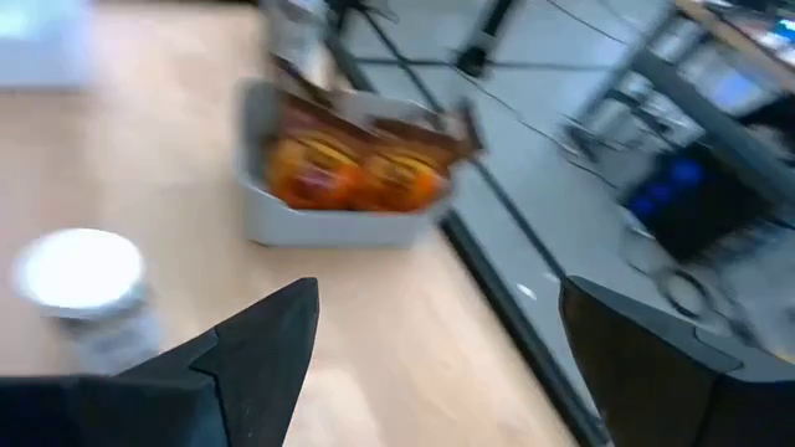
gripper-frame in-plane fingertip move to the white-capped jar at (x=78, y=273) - 16.7 cm left and 3.4 cm down
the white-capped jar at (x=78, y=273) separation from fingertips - 18.7 cm
